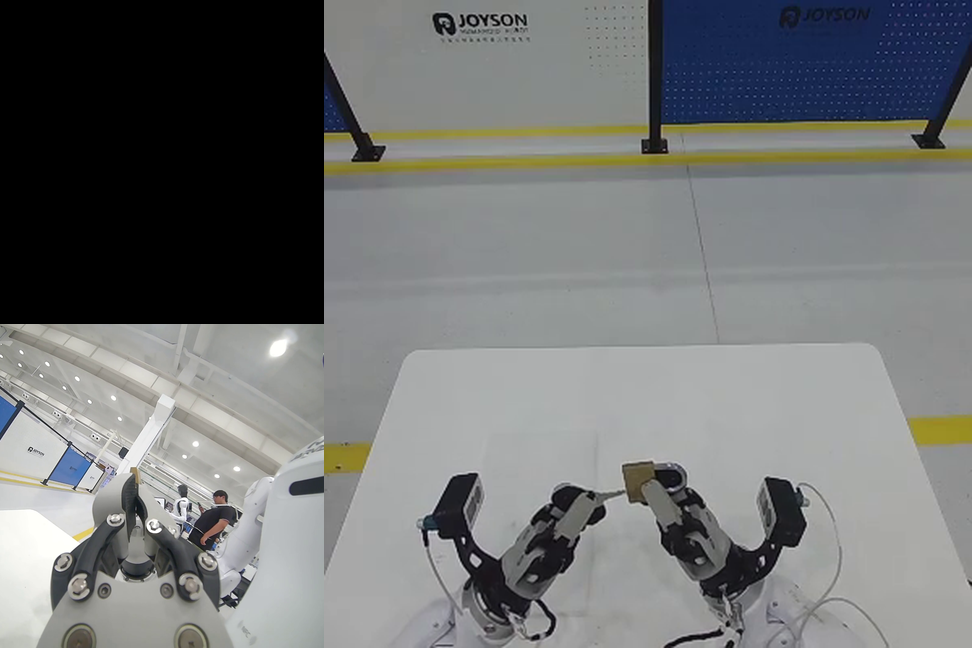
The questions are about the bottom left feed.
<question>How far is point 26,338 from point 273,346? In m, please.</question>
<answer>About 9.125 metres, straight-line.</answer>
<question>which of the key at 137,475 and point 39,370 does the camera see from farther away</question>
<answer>Point 39,370 is further away.</answer>
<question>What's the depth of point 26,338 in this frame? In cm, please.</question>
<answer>That's 491.5 centimetres.</answer>
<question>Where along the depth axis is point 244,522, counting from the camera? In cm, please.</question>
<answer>Point 244,522 sits about 61.6 centimetres away.</answer>
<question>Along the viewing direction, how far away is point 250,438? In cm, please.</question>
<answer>Roughly 565.9 centimetres from the viewpoint.</answer>
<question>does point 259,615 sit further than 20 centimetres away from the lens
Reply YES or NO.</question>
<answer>YES</answer>
